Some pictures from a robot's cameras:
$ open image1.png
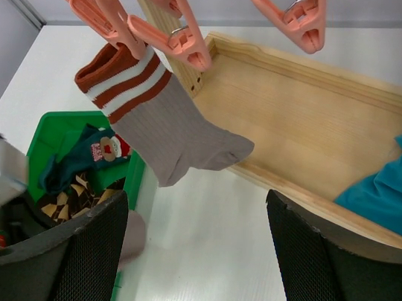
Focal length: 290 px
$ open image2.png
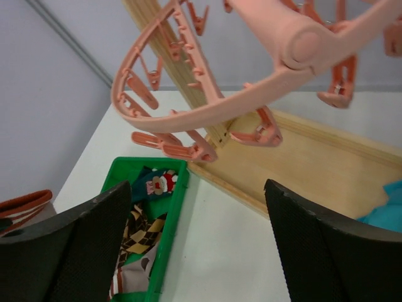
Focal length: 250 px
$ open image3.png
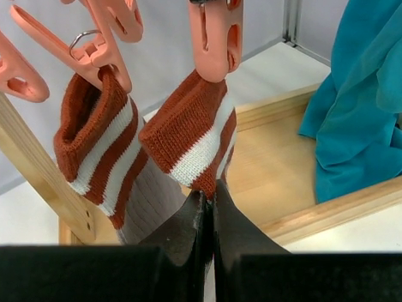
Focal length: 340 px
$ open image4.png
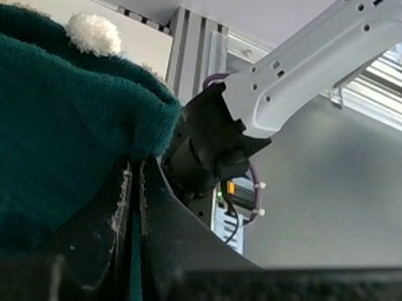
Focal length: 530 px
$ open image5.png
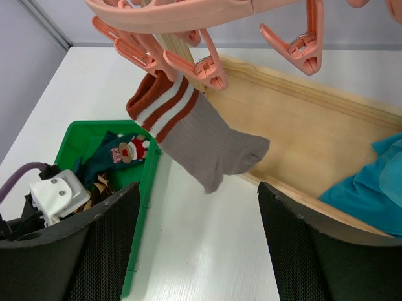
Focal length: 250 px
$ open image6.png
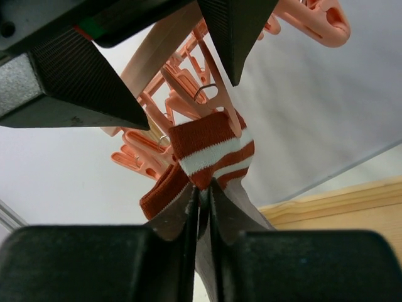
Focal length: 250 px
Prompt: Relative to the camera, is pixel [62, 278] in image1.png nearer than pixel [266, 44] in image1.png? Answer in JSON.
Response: {"answer": true}

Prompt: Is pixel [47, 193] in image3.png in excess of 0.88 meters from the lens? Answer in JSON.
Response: {"answer": false}

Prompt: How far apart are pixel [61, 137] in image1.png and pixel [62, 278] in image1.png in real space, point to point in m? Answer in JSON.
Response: {"answer_m": 0.625}

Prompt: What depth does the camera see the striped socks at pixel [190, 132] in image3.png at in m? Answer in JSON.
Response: {"answer_m": 0.130}

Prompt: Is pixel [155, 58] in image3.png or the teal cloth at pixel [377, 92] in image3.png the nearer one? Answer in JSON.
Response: {"answer": "teal cloth at pixel [377, 92] in image3.png"}

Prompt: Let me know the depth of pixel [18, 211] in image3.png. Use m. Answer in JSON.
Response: {"answer_m": 0.556}

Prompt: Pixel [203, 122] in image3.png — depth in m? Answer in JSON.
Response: {"answer_m": 0.134}

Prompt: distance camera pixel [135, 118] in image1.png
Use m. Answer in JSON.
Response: {"answer_m": 0.262}

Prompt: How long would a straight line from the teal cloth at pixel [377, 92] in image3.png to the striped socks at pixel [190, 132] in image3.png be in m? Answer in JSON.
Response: {"answer_m": 0.286}

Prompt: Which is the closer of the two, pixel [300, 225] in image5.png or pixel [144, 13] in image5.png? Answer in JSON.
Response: {"answer": "pixel [300, 225] in image5.png"}

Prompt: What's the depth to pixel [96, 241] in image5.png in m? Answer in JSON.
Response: {"answer_m": 0.088}

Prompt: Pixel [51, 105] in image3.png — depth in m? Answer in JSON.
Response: {"answer_m": 0.590}

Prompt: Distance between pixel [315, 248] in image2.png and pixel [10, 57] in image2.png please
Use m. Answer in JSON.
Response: {"answer_m": 0.929}

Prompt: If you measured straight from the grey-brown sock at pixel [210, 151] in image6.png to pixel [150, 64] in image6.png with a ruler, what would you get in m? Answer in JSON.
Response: {"answer_m": 0.060}

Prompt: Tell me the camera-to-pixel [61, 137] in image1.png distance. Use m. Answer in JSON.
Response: {"answer_m": 0.638}

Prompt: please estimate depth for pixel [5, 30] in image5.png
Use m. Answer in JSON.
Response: {"answer_m": 0.730}

